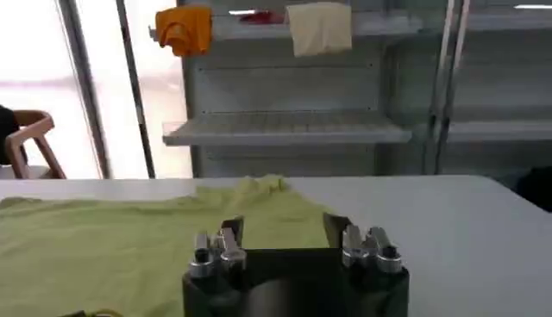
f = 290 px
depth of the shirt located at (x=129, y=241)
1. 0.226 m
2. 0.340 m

2. 0.340 m

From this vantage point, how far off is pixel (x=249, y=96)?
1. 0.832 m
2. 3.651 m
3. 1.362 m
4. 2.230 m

3. 1.362 m

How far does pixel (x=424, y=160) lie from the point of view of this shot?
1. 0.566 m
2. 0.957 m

2. 0.957 m

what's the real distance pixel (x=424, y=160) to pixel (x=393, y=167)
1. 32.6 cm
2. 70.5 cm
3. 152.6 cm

1. 32.6 cm

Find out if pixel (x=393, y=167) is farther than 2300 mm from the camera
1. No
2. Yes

1. No

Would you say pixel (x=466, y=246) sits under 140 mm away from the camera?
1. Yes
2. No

2. No

